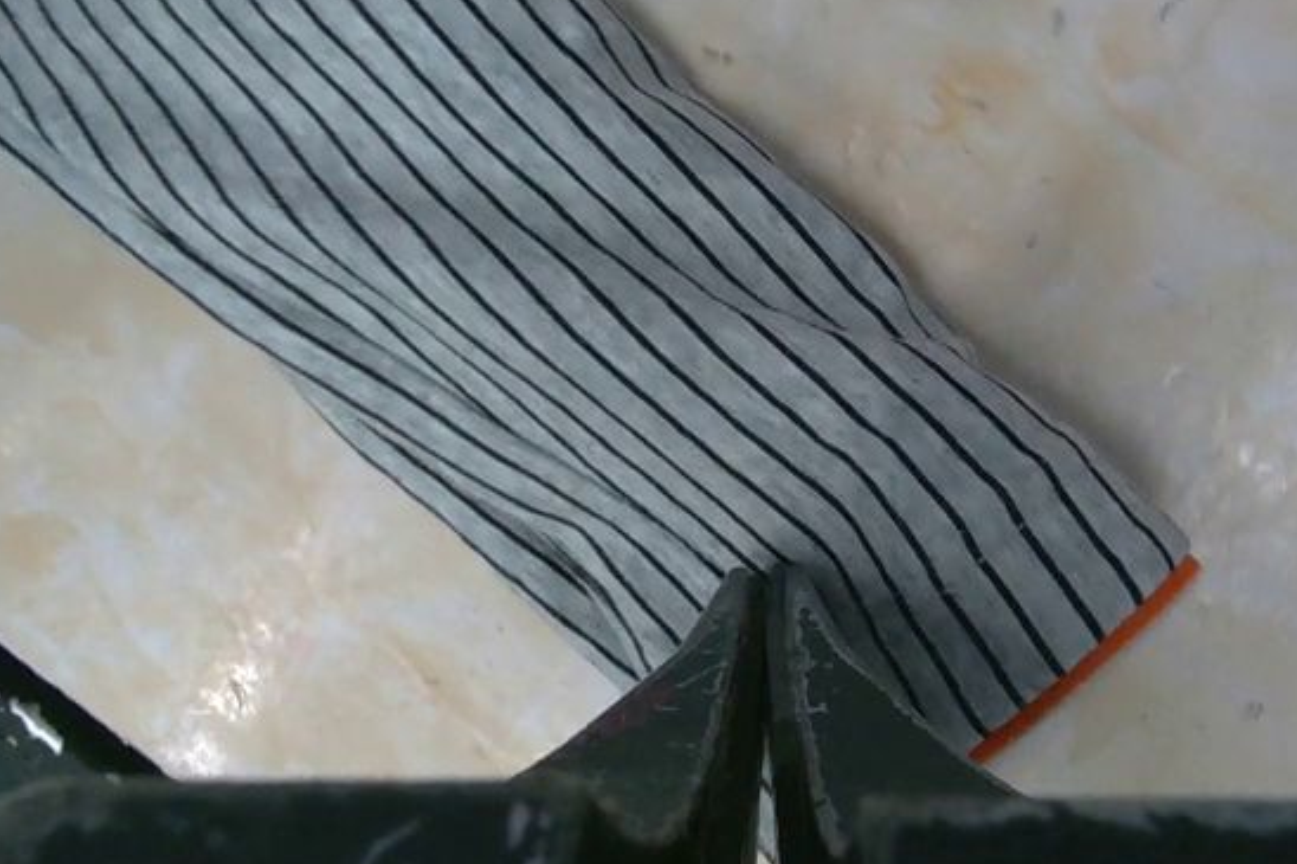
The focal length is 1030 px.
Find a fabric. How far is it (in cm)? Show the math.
Position in the image: (311, 72)
Endpoints: (323, 414), (646, 43)
Span in the image = √((646 − 323)² + (414 − 43)²) = 492 px
Real span ≈ 8.3 cm
Distance = focal length × real span ÷ span in the image = 1030 × 8.3 ÷ 492 = 17.4 cm
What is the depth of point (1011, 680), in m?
0.15
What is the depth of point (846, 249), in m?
0.15
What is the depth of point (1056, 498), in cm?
14.7
